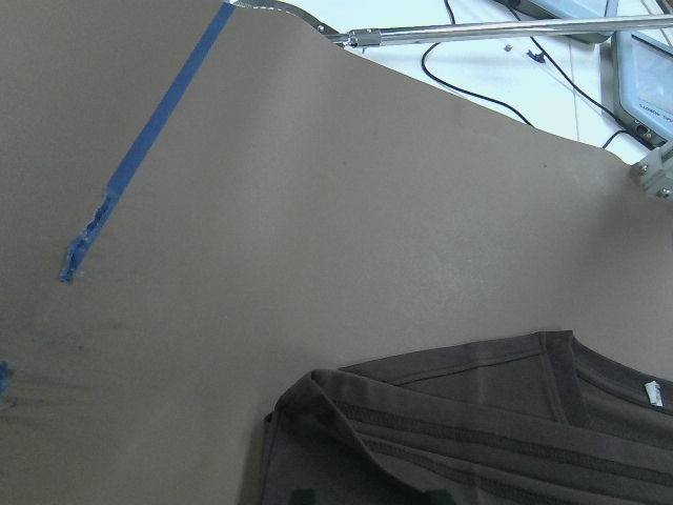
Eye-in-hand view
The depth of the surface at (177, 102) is 31.4 cm.
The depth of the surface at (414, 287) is 29.9 cm.
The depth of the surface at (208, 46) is 34.7 cm.
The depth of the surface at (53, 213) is 25.5 cm.
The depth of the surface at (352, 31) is 53.2 cm.
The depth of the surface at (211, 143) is 30.7 cm.
